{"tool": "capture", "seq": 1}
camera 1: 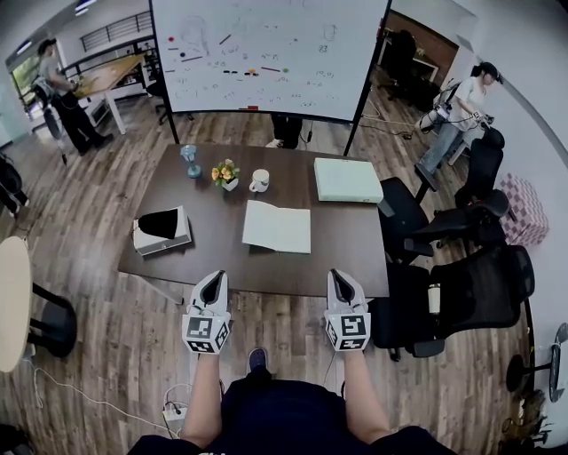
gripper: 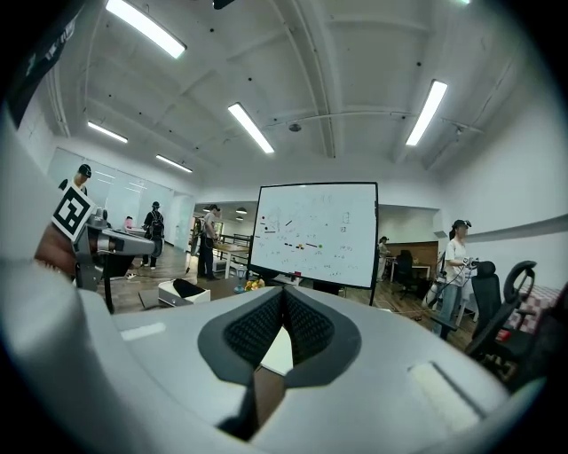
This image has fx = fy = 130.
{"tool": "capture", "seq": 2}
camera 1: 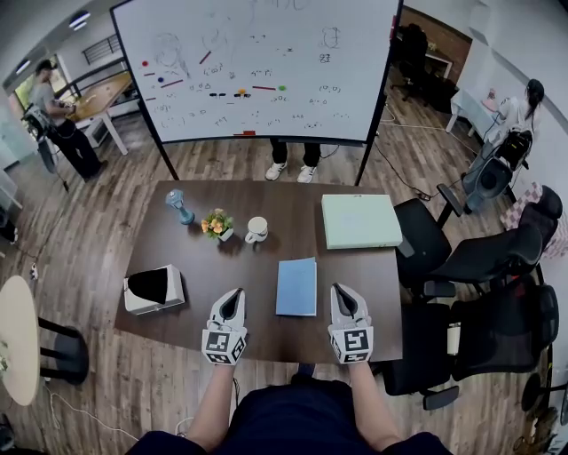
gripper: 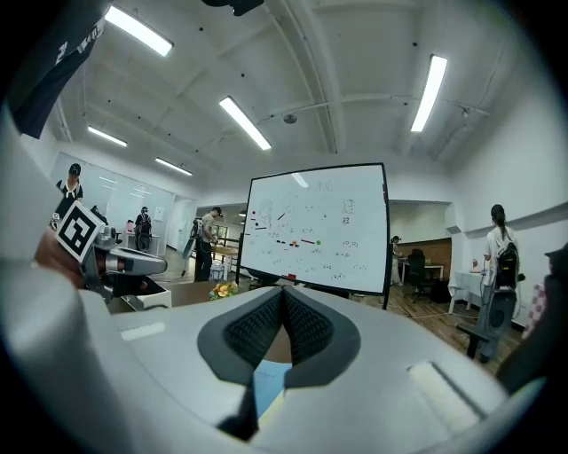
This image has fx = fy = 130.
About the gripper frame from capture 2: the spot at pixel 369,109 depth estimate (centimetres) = 172
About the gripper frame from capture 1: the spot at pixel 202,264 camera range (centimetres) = 259
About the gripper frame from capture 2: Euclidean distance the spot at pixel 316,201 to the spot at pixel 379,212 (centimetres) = 46
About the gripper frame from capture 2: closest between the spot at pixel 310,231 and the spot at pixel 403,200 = spot at pixel 310,231
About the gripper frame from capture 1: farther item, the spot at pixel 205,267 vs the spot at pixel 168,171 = spot at pixel 168,171
